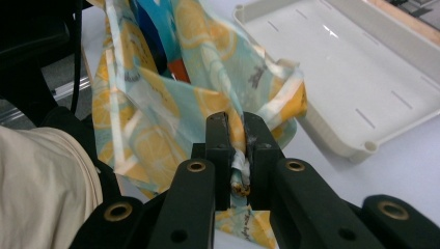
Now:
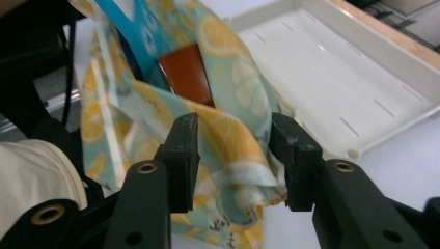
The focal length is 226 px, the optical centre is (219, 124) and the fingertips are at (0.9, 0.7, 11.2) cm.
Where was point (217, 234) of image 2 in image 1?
[232, 223]
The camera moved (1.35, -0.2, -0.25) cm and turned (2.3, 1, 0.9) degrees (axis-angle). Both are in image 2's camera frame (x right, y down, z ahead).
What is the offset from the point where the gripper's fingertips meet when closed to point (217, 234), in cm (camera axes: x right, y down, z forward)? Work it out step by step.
Same point in image 1: (232, 223)
Lens distortion: small
Corrected for the turn = (232, 223) rotated by (-2.3, -1, -0.9) degrees = (230, 234)
Disparity in x = 230 - 217 = 13 px
Pixels from centre = 230 - 219 = 11 px
Depth = (focal length × move right - pixels from centre × move ahead) / disparity = (226 × 1.35 - 11 × (-0.25)) / 13 = (305.1 - (-2.75)) / 13 = 307.85 / 13 = 23.7 cm
Right of the camera ≈ -0.2 cm
Down from the camera ≈ 11.7 cm
Offset = (right, down, depth) - fingertips = (-0.2, 11.7, 23.7) - (0.9, 0.7, 11.2) = (-1.1, 11.0, 12.5) cm
Between the fingers? no
